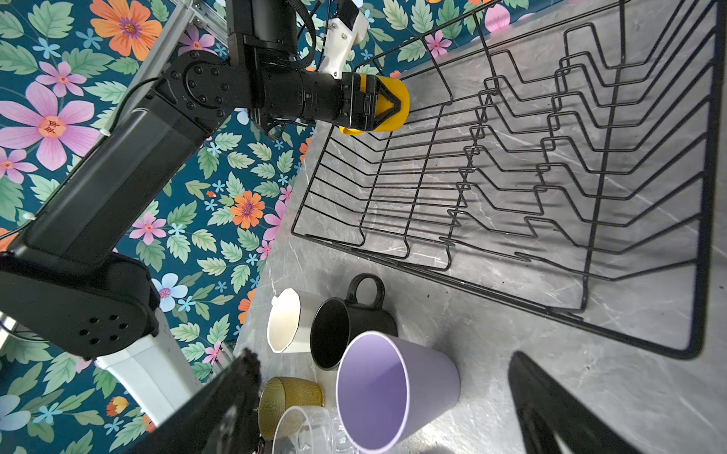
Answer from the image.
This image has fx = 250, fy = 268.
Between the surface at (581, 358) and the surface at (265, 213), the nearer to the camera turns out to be the surface at (581, 358).
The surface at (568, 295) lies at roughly 0.261 m from the camera.
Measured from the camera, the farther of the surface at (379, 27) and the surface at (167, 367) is the surface at (379, 27).
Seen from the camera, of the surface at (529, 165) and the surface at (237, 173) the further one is the surface at (237, 173).
